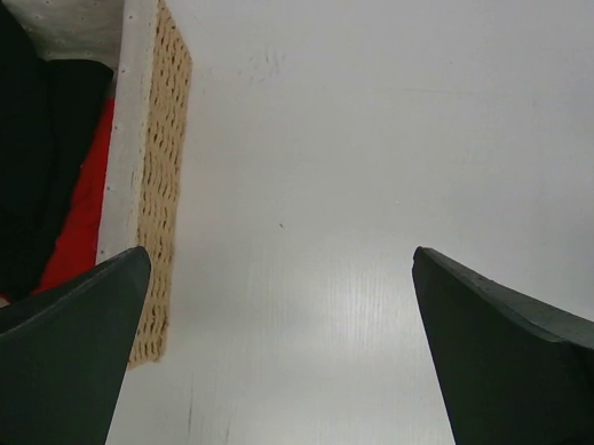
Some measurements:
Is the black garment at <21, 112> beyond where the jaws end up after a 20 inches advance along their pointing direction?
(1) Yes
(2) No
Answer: 2
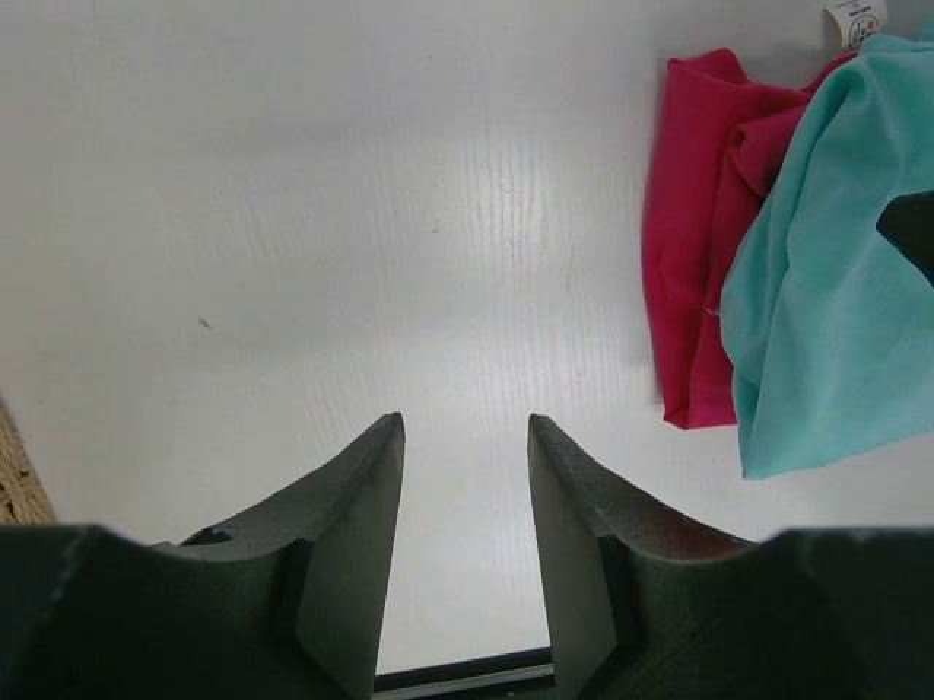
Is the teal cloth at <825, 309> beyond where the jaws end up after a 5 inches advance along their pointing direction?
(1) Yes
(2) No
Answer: 2
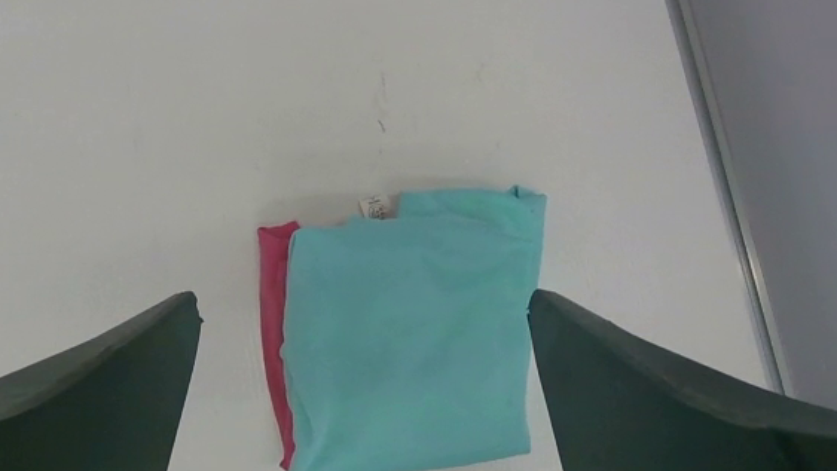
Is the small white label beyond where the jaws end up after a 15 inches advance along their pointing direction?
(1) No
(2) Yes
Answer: 1
